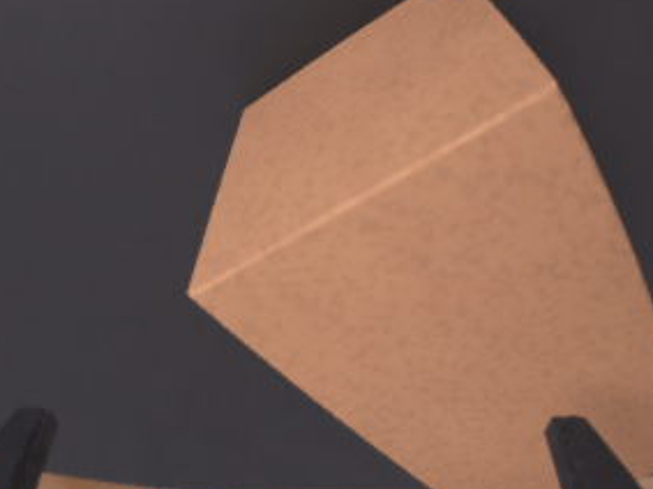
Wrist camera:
Operator: How far from the camera would you say the spot at 148,411 is in cm? Return JSON.
Robot: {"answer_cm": 28.9}
Operator: How far from the camera would you say the box located at 441,259 is in cm? Return JSON.
Robot: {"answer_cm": 10.4}
Operator: How far from the camera would you say the spot at 181,5 is in cm? Return JSON.
Robot: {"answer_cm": 15.6}
Operator: How far from the camera would you say the spot at 331,337 is in cm? Return JSON.
Robot: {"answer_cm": 11.9}
Operator: How far from the camera would you say the spot at 527,100 is in cm? Return JSON.
Robot: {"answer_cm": 8.4}
Operator: How far from the camera would you say the spot at 524,185 is in cm? Return JSON.
Robot: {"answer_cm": 9.4}
Operator: How much distance lies between the spot at 148,411 and the box located at 441,259, point to point in cm? Return JSON.
Robot: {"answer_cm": 23.4}
